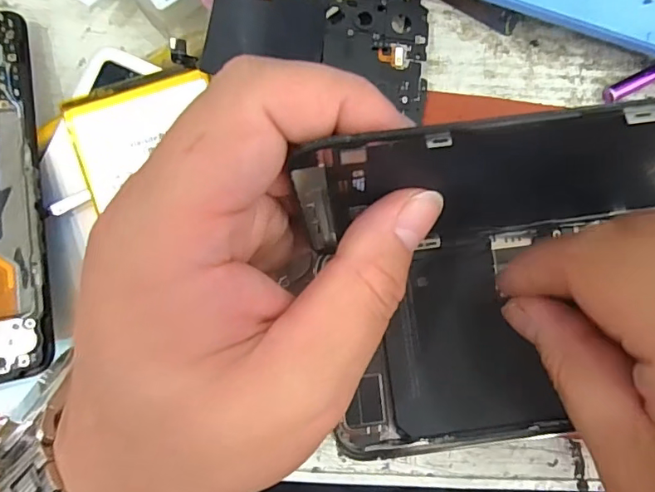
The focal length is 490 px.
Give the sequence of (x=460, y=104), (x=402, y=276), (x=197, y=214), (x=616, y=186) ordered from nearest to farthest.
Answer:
1. (x=197, y=214)
2. (x=402, y=276)
3. (x=616, y=186)
4. (x=460, y=104)

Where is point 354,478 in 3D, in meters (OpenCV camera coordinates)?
(0.012, 0.097, 0.209)

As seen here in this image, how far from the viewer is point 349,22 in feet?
0.724

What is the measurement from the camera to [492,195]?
0.569 ft

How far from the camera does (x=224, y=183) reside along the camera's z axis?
105 mm

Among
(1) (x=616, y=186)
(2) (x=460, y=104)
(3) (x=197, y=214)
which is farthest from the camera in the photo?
(2) (x=460, y=104)

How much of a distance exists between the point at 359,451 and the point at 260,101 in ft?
0.414

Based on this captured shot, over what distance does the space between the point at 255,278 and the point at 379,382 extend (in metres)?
0.077

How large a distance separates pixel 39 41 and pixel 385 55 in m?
0.155

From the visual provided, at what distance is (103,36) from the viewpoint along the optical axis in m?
0.230

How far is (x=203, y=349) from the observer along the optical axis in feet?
0.366

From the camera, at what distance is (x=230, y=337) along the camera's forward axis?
0.380ft

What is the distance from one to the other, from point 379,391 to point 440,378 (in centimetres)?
2.2

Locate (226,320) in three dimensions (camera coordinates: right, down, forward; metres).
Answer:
(-0.022, 0.017, 0.114)

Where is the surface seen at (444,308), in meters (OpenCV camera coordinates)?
(0.043, 0.023, 0.177)

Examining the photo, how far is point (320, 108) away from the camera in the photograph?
10.8cm

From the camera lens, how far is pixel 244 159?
0.345 ft

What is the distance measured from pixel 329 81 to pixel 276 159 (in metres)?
0.021

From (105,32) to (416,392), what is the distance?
20.7 centimetres

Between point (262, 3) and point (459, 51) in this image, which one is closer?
point (262, 3)

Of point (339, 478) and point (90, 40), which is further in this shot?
point (90, 40)

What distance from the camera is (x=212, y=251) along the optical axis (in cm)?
10.7

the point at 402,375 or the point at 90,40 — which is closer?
the point at 402,375
